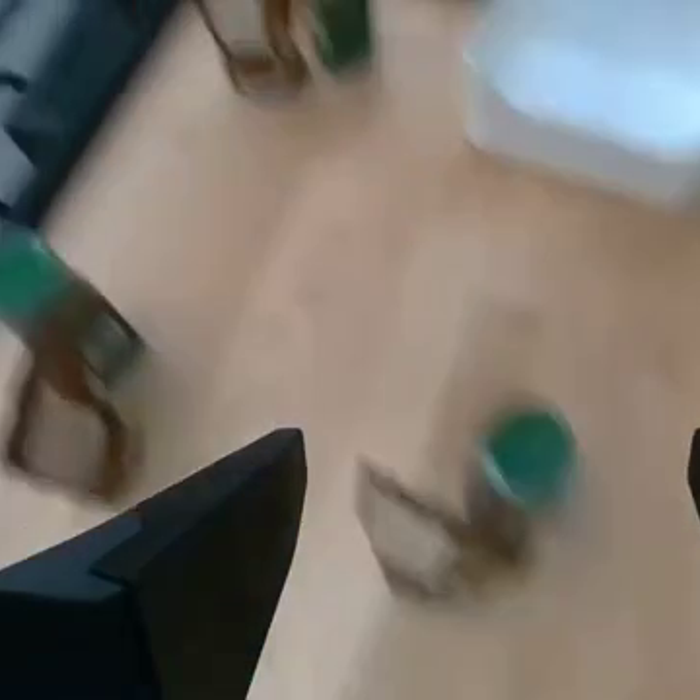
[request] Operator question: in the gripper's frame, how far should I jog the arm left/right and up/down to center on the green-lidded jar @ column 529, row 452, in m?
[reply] right by 0.030, down by 0.077
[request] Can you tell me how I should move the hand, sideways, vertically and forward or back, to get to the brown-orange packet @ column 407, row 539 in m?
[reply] left by 0.024, down by 0.119, forward by 0.142
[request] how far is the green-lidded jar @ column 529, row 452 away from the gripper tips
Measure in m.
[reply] 0.169
